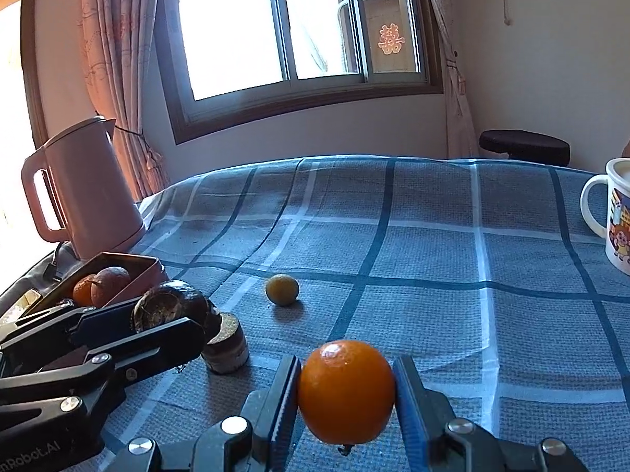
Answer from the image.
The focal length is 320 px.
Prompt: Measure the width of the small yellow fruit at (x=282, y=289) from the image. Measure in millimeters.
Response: 29 millimeters

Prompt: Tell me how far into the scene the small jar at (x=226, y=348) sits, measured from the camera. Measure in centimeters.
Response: 19.4 centimeters

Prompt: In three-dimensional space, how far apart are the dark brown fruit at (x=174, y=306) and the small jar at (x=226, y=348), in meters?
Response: 0.068 meters

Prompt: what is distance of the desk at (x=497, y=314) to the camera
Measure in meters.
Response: 0.210 meters

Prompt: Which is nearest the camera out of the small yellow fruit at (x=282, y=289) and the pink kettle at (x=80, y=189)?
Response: The small yellow fruit

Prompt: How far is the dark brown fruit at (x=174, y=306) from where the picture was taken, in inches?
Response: 5.3 inches

